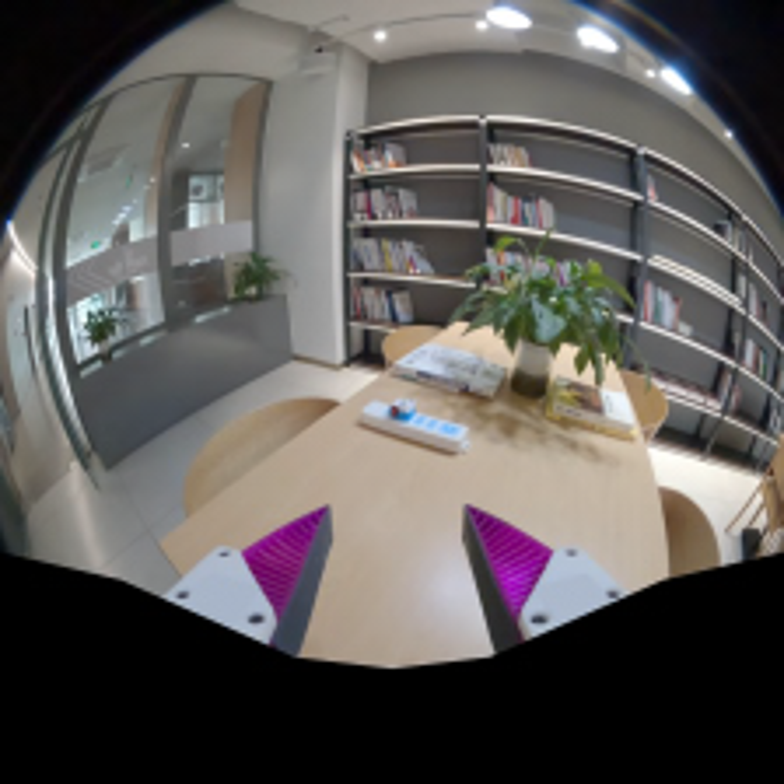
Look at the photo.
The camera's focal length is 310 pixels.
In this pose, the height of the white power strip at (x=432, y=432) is 0.033 meters.
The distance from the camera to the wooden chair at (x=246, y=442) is 0.613 meters.
